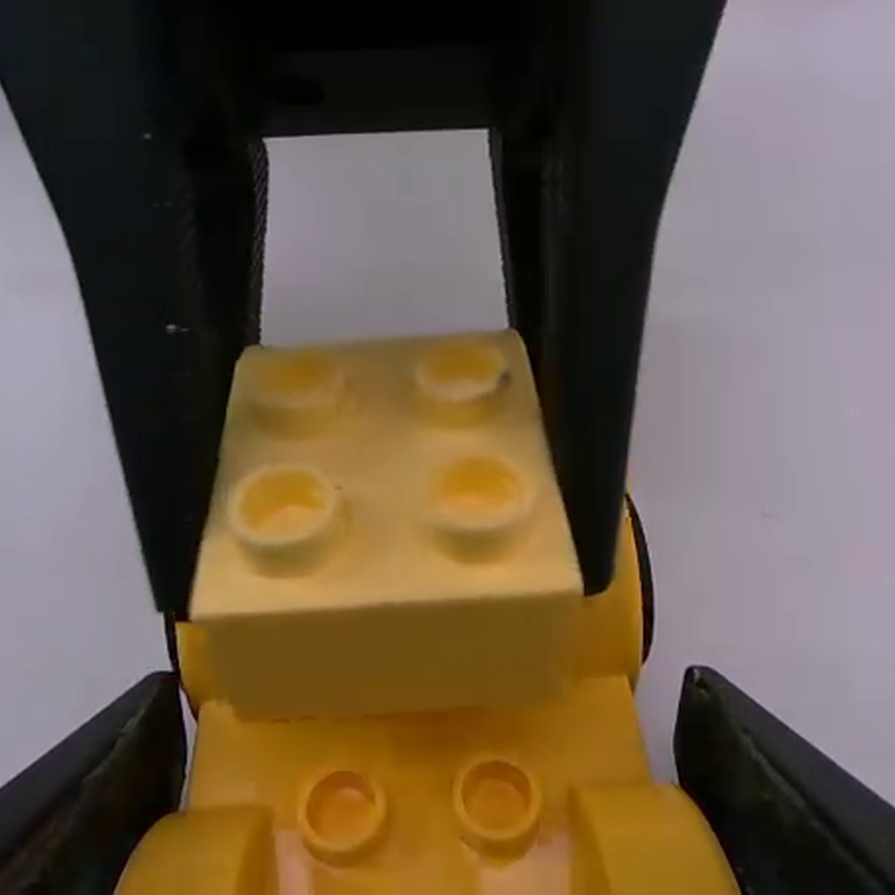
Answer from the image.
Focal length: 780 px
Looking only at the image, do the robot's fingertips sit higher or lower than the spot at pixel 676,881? higher
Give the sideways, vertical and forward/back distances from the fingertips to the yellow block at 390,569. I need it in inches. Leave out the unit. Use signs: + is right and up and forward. (-0.2, 1.2, -0.5)
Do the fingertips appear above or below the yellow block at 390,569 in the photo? below
